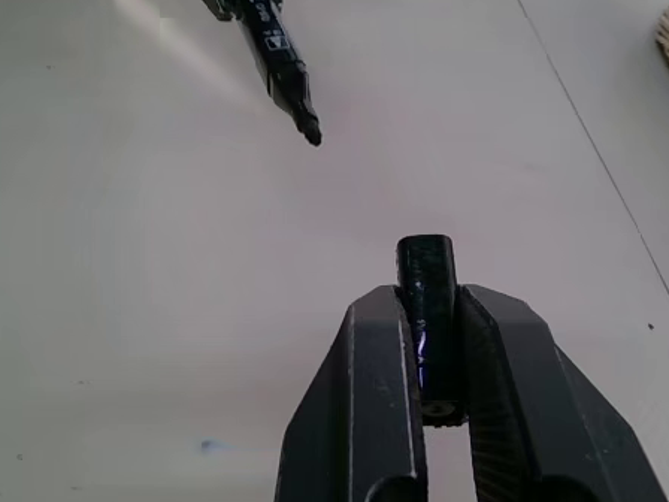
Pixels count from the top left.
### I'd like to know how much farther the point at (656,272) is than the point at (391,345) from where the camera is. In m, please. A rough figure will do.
~0.19 m.

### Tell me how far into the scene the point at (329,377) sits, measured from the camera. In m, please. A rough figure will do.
~0.07 m.

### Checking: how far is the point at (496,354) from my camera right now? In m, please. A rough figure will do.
~0.07 m.

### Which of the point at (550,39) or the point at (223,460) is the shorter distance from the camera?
The point at (223,460).

